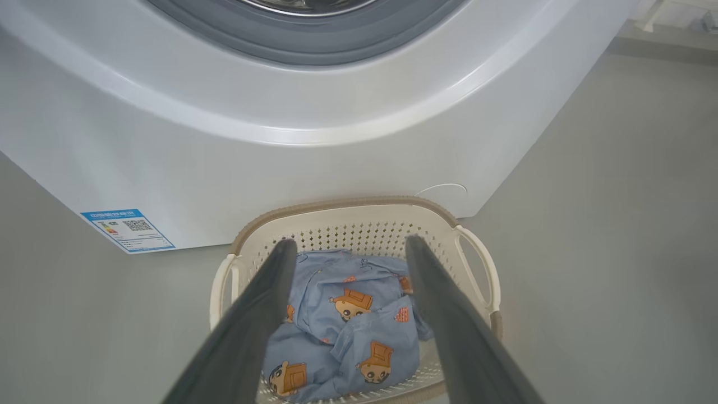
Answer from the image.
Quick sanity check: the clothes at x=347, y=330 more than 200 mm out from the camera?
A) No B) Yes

B) Yes

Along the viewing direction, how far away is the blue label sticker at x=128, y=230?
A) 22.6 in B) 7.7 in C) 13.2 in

C) 13.2 in

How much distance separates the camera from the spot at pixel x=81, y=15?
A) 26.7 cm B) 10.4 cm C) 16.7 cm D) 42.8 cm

C) 16.7 cm

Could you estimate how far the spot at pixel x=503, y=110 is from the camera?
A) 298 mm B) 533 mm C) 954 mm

A) 298 mm

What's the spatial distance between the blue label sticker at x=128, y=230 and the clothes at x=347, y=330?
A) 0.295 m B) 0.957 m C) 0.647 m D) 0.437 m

A) 0.295 m

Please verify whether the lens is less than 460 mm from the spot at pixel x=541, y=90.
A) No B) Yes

B) Yes

